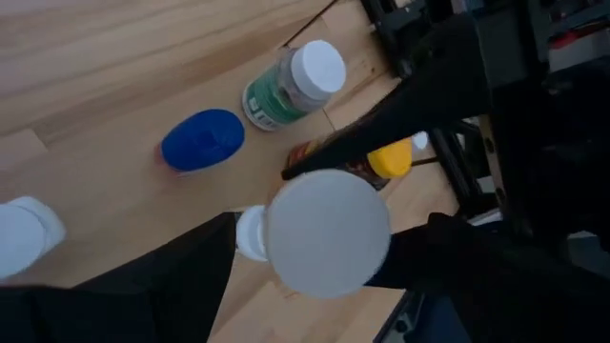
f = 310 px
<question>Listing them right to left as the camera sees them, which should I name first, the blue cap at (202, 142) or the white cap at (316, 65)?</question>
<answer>The white cap</answer>
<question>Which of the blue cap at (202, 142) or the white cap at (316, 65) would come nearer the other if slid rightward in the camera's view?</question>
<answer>The blue cap</answer>
